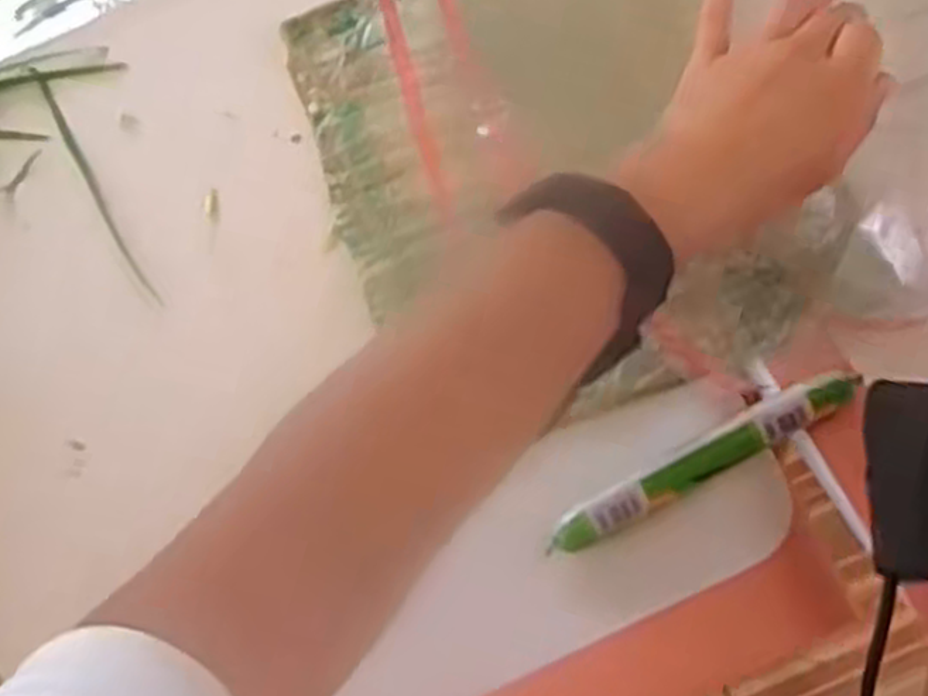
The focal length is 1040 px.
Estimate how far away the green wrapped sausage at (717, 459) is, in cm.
44.0
